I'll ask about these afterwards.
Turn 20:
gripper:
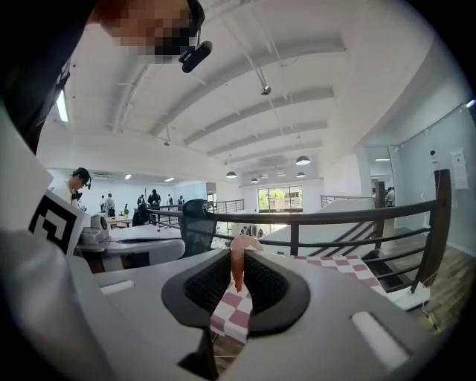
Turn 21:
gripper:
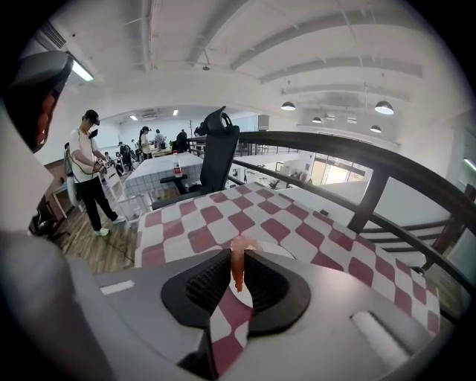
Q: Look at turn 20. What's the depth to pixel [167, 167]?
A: Approx. 392 cm
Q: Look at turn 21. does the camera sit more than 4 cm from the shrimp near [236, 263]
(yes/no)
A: Yes
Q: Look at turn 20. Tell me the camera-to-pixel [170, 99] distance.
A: Approx. 201 cm
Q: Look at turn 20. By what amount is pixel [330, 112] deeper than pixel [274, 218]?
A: Approx. 173 cm
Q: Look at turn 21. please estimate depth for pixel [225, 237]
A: Approx. 30 cm
